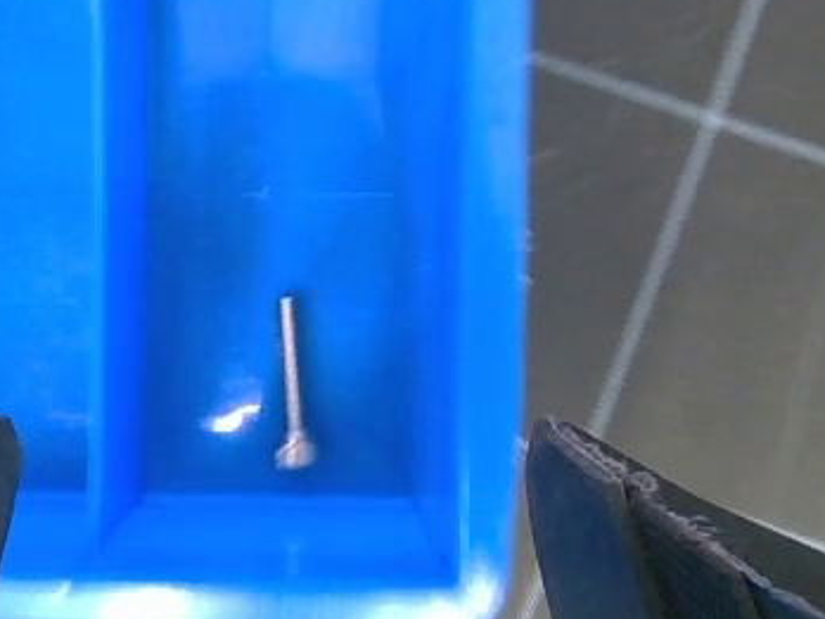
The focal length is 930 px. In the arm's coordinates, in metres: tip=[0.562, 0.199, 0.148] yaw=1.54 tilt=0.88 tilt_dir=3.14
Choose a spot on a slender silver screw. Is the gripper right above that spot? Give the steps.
Slender silver screw: pixel (297, 451)
Going straight down, the gripper lands at: (287, 391)
Error right in the image: about 0.004 m
Error up in the image: about -0.017 m
Image right, in the arm's axes = (cos(yaw), sin(yaw)) = (cos(1.54), sin(1.54)) = (0.031, 1.000)
Image up, in the arm's axes = (-sin(yaw), cos(yaw)) = (-1.000, 0.031)
Move = error right * image right + error up * image up = 0.004 * (0.031, 1.000) + (-0.017) * (-1.000, 0.031) = (0.017, 0.003) m
New position = tip + move = (0.562, 0.199) + (0.017, 0.003) = (0.579, 0.202) m
Distance to move = sqrt(0.017^2 + 0.003^2) = 0.017 m
Lined up (within 0.02 m)? 0.017 < 0.02, so yes
